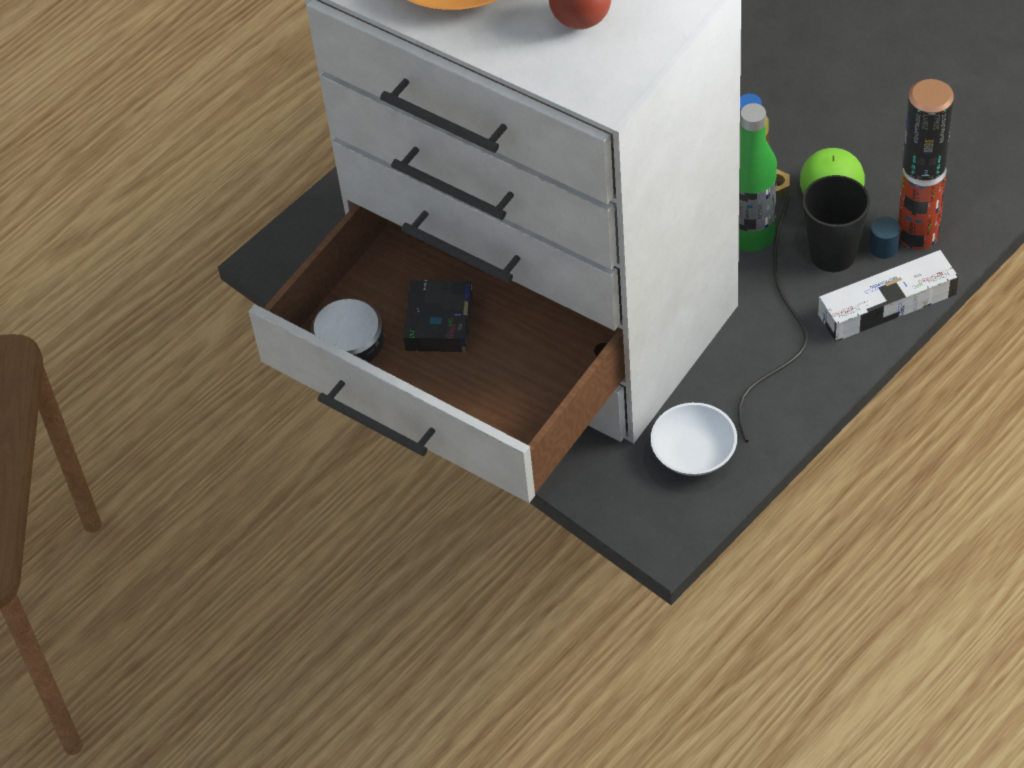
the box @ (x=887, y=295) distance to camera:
3.11 meters
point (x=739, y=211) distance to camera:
3.16 meters
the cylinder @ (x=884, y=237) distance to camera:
3.16 meters
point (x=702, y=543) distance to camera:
2.97 meters
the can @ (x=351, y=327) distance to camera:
2.99 meters
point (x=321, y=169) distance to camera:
4.26 meters
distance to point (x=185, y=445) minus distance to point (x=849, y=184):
0.81 meters
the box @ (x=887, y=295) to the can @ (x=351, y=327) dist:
0.67 meters
